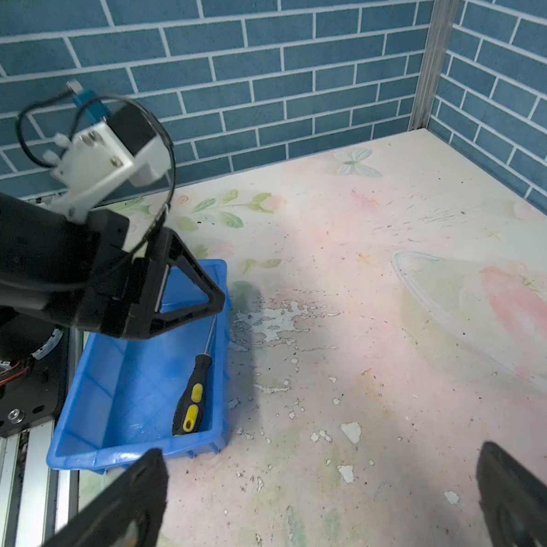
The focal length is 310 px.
the screwdriver horizontal offset from tool tip: 117 mm to the left
the screwdriver distance along gripper axis: 156 mm
